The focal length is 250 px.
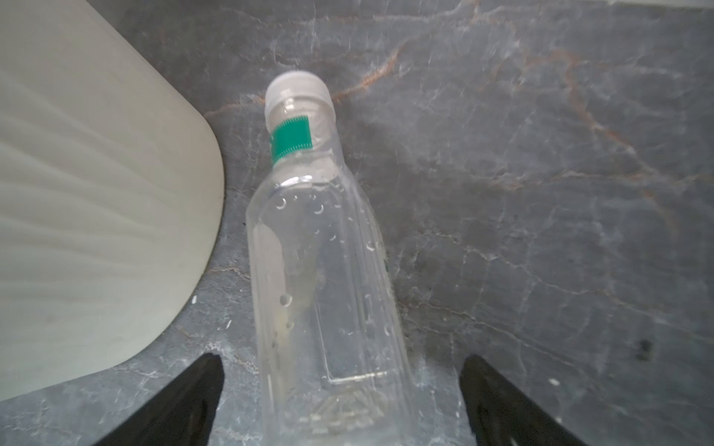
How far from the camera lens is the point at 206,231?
171mm

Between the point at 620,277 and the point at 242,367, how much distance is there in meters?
0.20

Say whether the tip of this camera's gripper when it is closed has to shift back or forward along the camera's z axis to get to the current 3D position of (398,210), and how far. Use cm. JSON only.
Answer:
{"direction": "forward", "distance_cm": 5.7}

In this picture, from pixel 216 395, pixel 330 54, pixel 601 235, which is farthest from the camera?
pixel 330 54

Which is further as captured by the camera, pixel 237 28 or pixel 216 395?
pixel 237 28

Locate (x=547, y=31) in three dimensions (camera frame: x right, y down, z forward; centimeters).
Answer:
(12.7, -11.1, 15.3)

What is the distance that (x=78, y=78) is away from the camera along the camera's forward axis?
0.10 m

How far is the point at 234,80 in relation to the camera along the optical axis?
0.711 feet

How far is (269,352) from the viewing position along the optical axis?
95mm

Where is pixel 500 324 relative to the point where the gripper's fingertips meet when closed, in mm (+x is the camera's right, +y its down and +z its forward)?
(80, -3, 30)

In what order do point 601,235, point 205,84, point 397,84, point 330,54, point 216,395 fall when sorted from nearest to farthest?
point 216,395 < point 601,235 < point 397,84 < point 330,54 < point 205,84

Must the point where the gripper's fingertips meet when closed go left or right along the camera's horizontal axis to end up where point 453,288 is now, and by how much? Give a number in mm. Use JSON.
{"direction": "right", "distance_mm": 61}

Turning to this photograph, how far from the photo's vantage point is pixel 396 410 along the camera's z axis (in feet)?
0.27

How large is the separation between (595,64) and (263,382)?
0.750 ft

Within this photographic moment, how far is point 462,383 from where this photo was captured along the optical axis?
9.4 cm

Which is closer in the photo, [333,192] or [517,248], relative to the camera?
[333,192]

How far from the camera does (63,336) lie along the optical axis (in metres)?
0.12

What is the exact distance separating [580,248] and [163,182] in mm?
221

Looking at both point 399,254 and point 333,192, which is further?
point 399,254

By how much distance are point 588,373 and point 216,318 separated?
201mm

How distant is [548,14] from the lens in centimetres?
15.6

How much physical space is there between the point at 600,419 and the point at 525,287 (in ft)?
0.18

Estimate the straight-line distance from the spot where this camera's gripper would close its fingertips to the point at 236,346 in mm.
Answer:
94

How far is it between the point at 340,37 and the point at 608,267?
216 millimetres

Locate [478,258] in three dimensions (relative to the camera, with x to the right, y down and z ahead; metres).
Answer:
(0.073, 0.018, 0.134)

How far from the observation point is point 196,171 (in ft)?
0.54

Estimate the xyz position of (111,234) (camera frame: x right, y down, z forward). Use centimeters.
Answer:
(-10.8, 0.5, 11.7)
